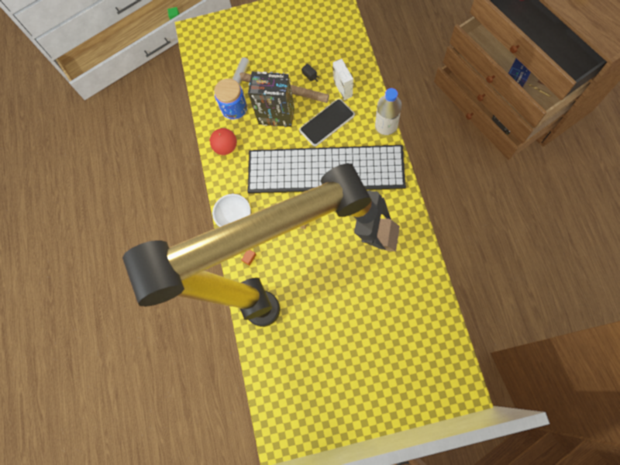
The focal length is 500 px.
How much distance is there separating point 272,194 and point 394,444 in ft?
2.338

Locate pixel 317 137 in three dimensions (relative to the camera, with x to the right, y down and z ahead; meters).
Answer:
(0.021, -0.269, 1.420)

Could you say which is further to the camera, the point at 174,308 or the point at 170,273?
the point at 174,308

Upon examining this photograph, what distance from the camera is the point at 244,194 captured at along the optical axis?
54.83 inches

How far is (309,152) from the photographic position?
4.589 ft

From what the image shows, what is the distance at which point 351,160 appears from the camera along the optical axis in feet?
4.539

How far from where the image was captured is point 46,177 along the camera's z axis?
7.636 feet

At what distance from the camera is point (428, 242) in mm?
1316

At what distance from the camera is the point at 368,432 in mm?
1189

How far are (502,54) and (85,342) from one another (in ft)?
6.688

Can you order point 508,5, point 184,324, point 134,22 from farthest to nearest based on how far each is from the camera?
1. point 134,22
2. point 184,324
3. point 508,5

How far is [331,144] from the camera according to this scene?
4.659 ft

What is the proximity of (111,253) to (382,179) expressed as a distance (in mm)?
1376

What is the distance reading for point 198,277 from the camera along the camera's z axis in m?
0.821

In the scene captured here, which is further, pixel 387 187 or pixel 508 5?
pixel 508 5

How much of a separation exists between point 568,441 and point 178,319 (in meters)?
1.473

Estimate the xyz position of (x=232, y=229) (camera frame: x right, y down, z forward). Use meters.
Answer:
(-0.122, -0.005, 0.781)
